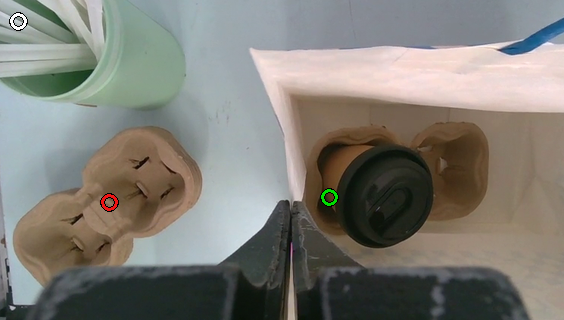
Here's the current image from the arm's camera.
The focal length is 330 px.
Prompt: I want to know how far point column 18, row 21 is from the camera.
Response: 265 millimetres

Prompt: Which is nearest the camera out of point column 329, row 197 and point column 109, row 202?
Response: point column 329, row 197

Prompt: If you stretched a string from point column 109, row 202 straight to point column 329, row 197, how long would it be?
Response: 236 millimetres

